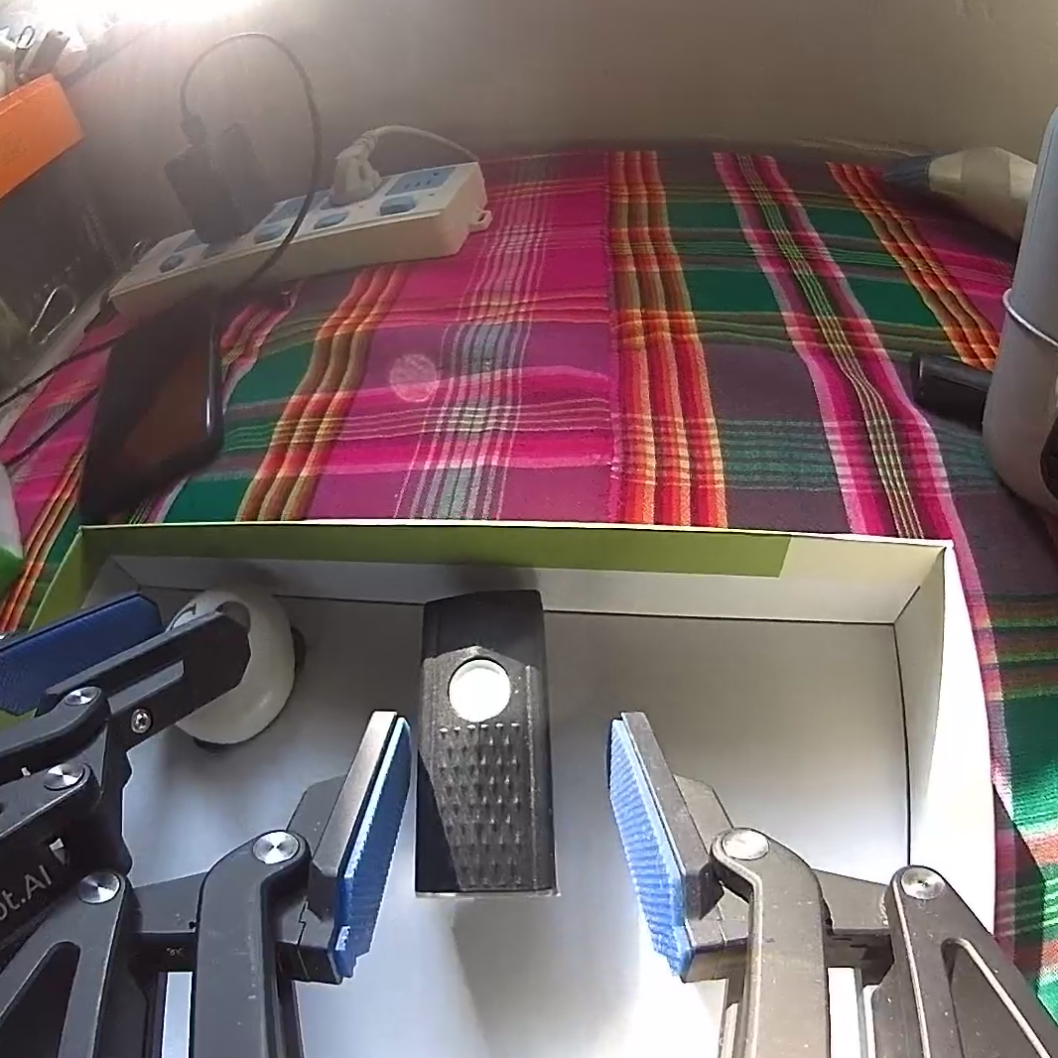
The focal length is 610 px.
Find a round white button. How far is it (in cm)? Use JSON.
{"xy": [479, 692], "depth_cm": 12.2}
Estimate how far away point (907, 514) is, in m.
0.15
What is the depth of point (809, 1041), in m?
0.04
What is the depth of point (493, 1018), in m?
0.10
